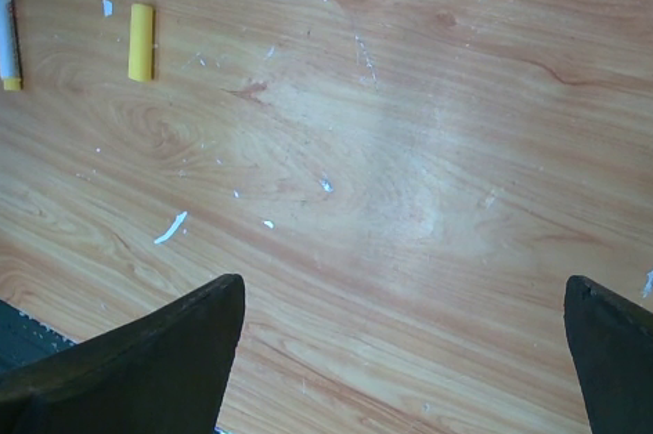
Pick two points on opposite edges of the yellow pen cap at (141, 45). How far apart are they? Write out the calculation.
Actual size ≈ 4.2 cm
Edge pixels: (140, 80), (143, 3)
Size in the image = √((143 - 140)² + (80 - 3)²) = 77 px
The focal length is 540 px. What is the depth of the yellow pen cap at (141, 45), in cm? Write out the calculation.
Distance = focal length · actual size / size in the image = 540 · 4.2 / 77 = 29.5 cm
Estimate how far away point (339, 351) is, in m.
0.29
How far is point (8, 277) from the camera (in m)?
0.39
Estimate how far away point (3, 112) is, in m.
0.36
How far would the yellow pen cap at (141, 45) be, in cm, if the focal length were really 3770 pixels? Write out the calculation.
Distance = focal length · actual size / size in the image = 3770 · 4.2 / 77 = 205.6 cm
